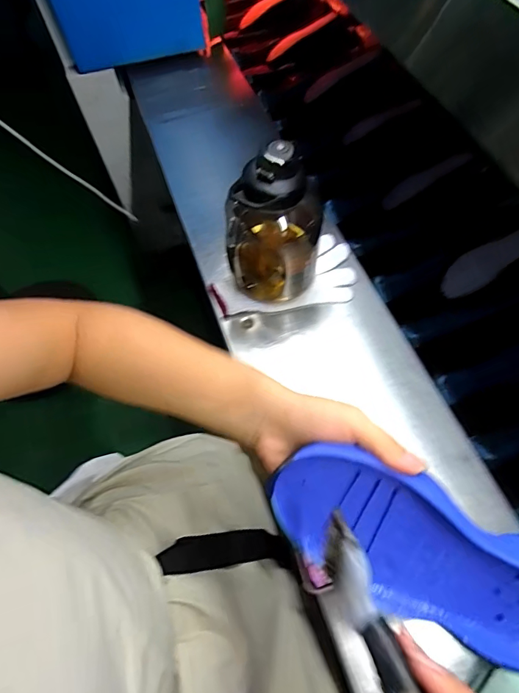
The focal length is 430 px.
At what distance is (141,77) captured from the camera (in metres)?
0.919

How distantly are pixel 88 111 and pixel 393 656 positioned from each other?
4.131ft

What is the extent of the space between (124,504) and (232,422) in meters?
0.206

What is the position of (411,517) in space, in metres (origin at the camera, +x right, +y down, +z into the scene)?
(0.101, 0.110, 0.289)

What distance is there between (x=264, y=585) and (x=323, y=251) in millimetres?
461

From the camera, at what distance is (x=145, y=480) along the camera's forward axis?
1.629ft

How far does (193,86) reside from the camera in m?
0.907

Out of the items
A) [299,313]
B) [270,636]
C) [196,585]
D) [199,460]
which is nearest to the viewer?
[196,585]

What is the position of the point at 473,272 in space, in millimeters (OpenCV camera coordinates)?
(355, -124, 685)

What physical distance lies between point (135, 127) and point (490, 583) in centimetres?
117.2

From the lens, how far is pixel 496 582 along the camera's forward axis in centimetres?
28.5

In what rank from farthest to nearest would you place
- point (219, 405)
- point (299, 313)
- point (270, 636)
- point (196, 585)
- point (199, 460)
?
point (299, 313) > point (199, 460) > point (270, 636) > point (196, 585) > point (219, 405)

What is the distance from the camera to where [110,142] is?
1.172 m

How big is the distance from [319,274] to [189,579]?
0.439 meters

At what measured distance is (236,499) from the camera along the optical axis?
21.16 inches

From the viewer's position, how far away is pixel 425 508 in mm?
285

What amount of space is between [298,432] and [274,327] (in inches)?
13.87

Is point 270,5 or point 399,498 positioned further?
point 270,5

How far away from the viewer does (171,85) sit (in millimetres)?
908

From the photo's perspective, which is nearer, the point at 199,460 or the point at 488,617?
the point at 488,617

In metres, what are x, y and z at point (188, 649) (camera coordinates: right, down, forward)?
(-0.054, 0.234, 0.365)

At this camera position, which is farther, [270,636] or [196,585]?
[270,636]

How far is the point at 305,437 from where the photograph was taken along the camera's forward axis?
29.0cm
